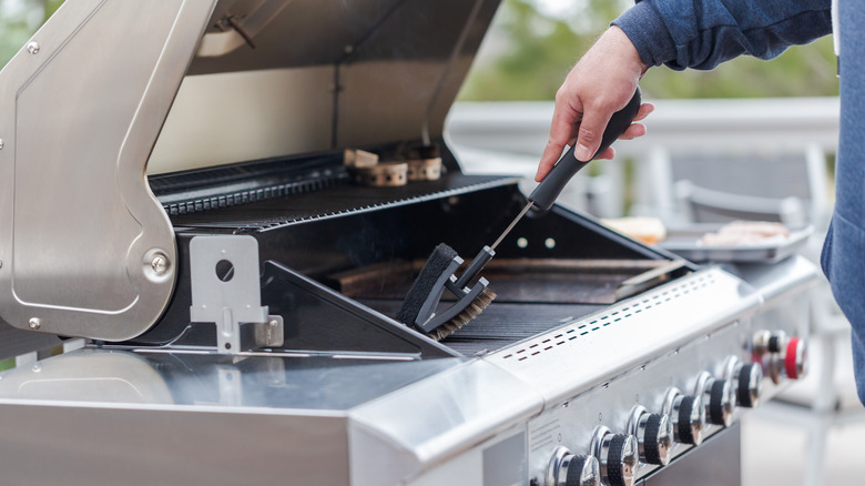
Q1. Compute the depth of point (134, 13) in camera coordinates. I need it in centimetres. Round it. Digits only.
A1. 172

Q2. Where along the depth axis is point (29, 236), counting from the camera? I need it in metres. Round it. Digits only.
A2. 1.79

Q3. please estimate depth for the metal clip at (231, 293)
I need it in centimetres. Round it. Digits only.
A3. 170

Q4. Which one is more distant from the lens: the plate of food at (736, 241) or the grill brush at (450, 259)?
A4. plate of food

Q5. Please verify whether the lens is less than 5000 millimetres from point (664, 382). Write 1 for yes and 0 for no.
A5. 1

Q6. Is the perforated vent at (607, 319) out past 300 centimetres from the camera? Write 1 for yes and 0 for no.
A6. 0

